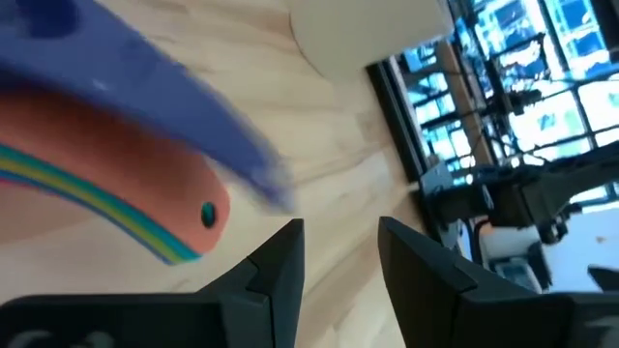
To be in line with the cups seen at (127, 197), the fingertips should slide 2.7 in left.
